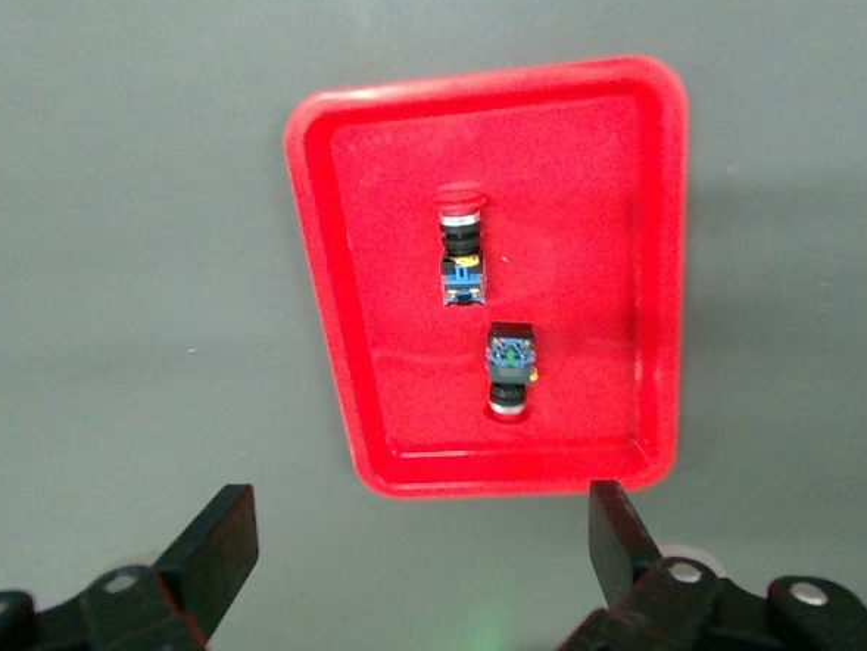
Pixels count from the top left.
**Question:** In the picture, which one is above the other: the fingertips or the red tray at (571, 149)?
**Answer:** the red tray at (571, 149)

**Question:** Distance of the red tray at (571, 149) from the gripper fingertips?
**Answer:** about 30.1 cm

